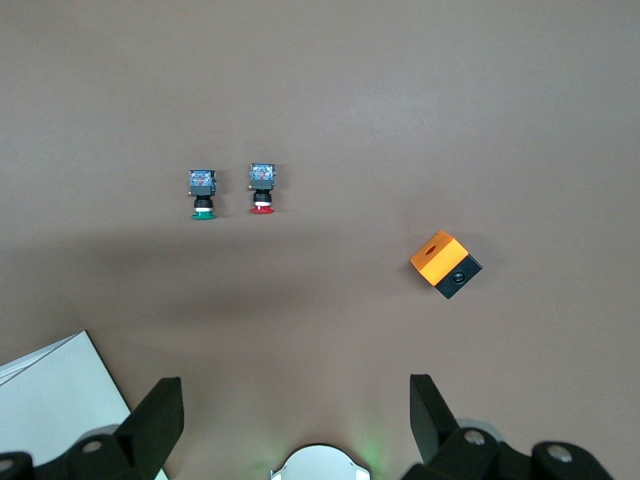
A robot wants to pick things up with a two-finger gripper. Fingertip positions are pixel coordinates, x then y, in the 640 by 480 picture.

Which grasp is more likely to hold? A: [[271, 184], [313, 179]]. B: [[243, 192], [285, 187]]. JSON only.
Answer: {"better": "B", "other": "finger_hits_object"}

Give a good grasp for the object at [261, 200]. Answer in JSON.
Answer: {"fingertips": [[245, 187], [280, 189]]}

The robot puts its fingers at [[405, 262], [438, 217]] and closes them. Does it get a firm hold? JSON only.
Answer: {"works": false, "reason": "misses"}

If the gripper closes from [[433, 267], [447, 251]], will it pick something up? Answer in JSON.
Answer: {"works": false, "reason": "too_narrow"}

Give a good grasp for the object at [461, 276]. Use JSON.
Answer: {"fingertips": [[422, 281], [466, 245]]}

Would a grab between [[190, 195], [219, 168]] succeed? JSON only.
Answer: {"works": true}

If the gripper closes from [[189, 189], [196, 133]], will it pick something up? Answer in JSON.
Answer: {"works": false, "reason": "slips"}

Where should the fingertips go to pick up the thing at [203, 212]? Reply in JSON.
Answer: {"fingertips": [[184, 190], [226, 196]]}

